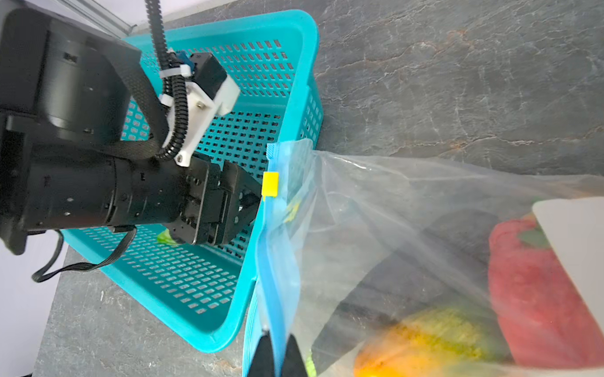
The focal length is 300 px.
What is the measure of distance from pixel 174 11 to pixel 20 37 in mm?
520

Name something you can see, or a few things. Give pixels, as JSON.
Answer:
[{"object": "bag", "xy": [420, 221]}]

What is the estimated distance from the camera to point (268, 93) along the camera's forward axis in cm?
34.0

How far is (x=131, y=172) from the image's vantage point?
196 millimetres

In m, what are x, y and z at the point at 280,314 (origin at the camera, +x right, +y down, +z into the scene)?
(-0.007, 0.035, 0.089)

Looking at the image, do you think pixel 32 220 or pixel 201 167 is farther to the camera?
pixel 201 167

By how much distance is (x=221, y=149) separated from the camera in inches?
15.01

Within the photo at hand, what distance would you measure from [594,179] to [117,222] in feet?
1.08

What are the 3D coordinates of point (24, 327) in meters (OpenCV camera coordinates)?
(-0.563, 0.265, 0.558)

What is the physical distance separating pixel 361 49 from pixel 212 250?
10.91 inches

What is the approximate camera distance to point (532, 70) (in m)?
0.25

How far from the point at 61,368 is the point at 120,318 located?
0.596 feet

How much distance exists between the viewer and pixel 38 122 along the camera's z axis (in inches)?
5.56

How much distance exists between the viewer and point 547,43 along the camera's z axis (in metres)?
0.25

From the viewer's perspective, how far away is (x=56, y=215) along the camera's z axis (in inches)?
6.32

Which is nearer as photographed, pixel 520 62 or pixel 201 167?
pixel 201 167

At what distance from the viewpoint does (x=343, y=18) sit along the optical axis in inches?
13.63

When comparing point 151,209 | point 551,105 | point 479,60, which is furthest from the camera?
point 479,60
